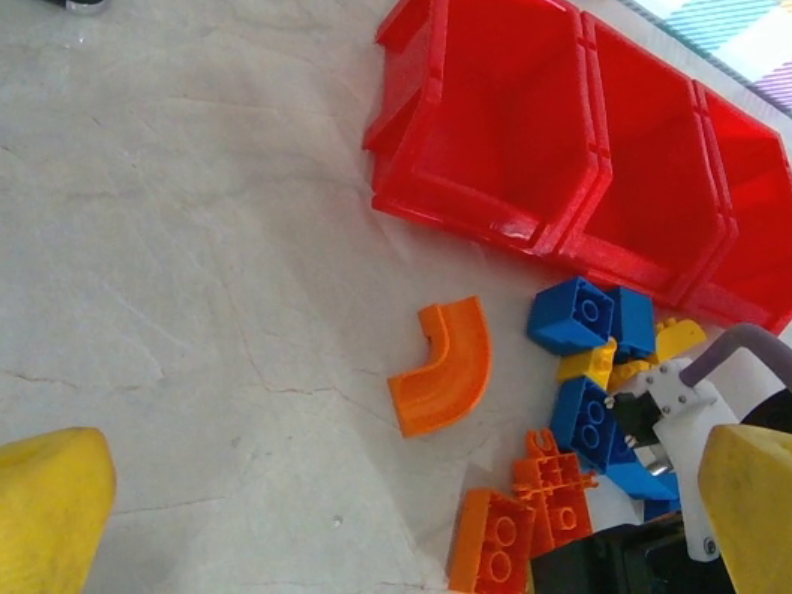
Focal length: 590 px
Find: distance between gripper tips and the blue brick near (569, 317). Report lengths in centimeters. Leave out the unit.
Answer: 26.8
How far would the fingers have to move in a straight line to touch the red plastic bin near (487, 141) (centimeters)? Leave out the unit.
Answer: 35.1
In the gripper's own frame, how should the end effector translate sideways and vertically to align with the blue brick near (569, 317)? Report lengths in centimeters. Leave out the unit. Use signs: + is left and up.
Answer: [-9.9, -12.0]
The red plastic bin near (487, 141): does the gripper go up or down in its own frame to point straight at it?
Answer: down
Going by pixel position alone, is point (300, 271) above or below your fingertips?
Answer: above
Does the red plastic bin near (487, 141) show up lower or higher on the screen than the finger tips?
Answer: higher
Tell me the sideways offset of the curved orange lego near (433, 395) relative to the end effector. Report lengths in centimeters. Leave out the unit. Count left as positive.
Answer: -1.7
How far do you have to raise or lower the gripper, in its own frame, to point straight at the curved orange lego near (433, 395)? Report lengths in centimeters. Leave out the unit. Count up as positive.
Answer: -13.8
